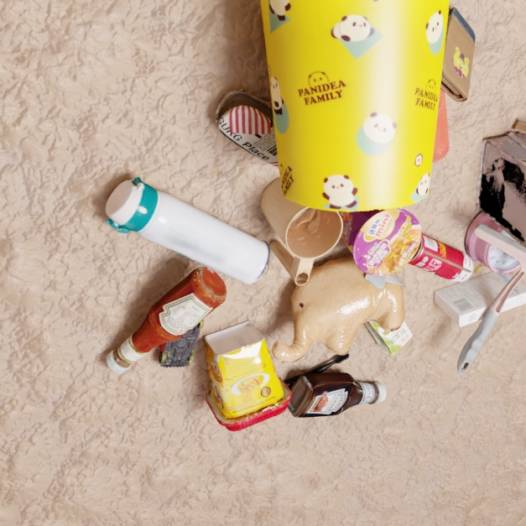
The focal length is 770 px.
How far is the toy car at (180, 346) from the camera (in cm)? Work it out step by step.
Edges: (202, 320), (160, 365)
Actual span ≈ 8.9 cm
Span in the image = sqrt((202 - 160)^2 + (365 - 320)^2) = 62 px
Depth = focal length * actual span / span in the image = 770 * 8.9 / 62 = 110.5 cm
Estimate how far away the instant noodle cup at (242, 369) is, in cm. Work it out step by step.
Edges: (217, 331), (260, 422)
Actual span ≈ 15.0 cm
Span in the image = sqrt((260 - 217)^2 + (422 - 331)^2) = 101 px
Depth = focal length * actual span / span in the image = 770 * 15.0 / 101 = 114.4 cm
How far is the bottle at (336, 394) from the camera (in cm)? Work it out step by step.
Edges: (291, 395), (385, 391)
Actual span ≈ 15.9 cm
Span in the image = sqrt((385 - 291)^2 + (395 - 391)^2) = 94 px
Depth = focal length * actual span / span in the image = 770 * 15.9 / 94 = 130.2 cm
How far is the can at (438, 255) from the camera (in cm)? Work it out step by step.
Edges: (418, 249), (472, 273)
Actual span ≈ 9.7 cm
Span in the image = sqrt((472 - 418)^2 + (273 - 249)^2) = 59 px
Depth = focal length * actual span / span in the image = 770 * 9.7 / 59 = 126.6 cm
